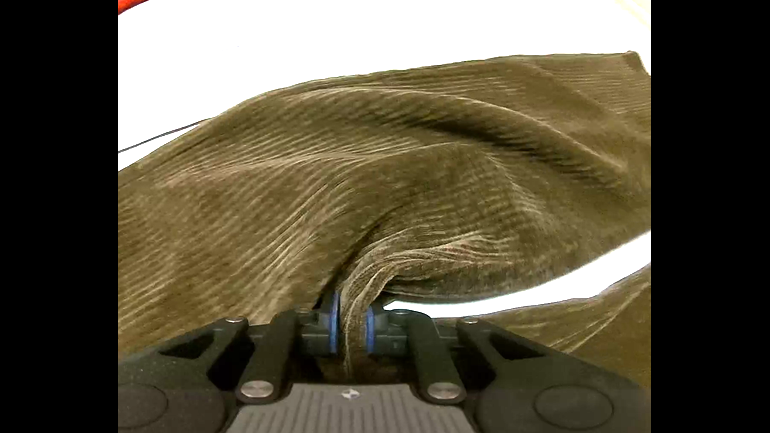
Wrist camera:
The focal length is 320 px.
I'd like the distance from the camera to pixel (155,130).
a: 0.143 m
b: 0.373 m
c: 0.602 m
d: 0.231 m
d: 0.231 m
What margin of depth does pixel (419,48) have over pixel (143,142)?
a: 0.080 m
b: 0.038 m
a: 0.080 m
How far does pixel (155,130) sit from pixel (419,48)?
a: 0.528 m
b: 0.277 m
b: 0.277 m
